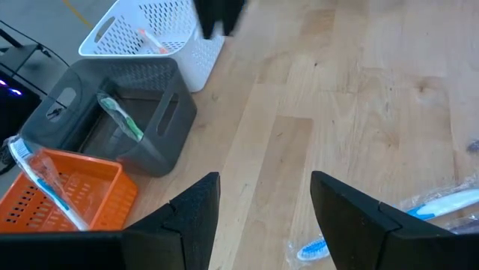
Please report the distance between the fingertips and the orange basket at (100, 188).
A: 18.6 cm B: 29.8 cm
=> B
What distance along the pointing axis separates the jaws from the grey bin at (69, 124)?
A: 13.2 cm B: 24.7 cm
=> B
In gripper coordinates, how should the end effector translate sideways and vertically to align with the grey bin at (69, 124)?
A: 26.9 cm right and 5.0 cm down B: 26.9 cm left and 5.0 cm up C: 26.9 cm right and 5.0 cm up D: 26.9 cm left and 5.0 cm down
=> D
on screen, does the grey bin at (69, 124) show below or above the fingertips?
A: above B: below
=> A
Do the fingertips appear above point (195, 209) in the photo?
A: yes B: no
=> A
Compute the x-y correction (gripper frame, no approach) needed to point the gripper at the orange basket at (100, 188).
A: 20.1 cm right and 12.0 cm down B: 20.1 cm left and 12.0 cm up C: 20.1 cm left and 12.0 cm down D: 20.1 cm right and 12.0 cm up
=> C
